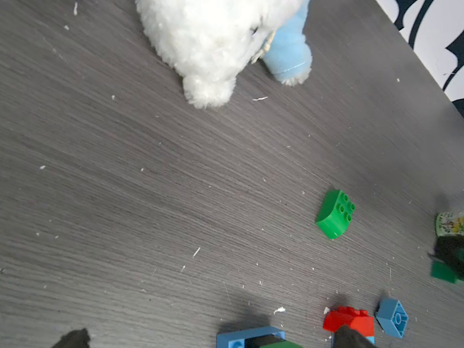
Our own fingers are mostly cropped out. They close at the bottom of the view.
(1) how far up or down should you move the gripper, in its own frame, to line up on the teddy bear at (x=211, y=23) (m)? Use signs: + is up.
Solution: 0.106
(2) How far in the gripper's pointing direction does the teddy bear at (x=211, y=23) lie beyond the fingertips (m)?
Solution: 0.144
